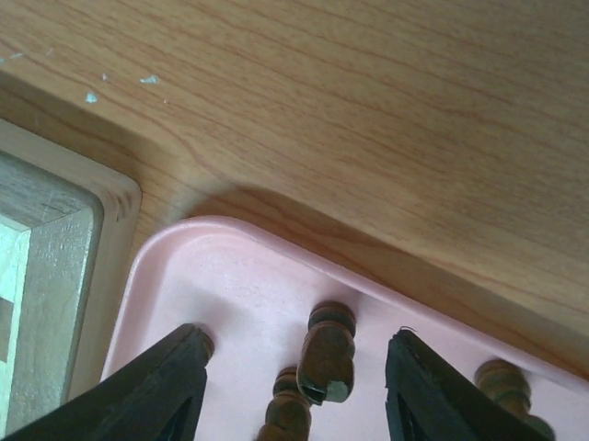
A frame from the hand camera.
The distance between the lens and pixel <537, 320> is 5 inches.
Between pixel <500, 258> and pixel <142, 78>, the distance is 5 inches.
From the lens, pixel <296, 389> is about 5 inches away.
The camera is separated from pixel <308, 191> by 5 inches.
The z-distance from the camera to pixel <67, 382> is 6 inches.
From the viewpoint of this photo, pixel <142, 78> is 5 inches away.
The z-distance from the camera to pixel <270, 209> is 5 inches.
